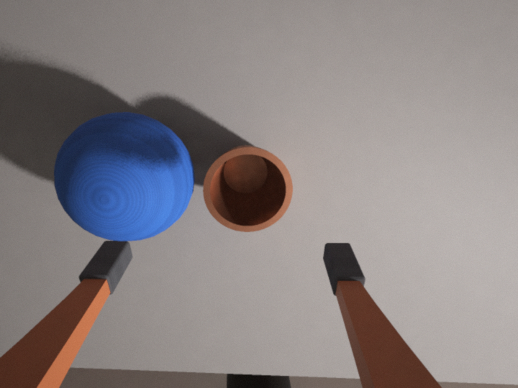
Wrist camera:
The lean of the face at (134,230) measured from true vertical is 54°.
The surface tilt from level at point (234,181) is 0°.
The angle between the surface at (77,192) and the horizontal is 23°.
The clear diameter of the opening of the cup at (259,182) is 0.040 m.
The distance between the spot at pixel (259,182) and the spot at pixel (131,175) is 0.088 m.
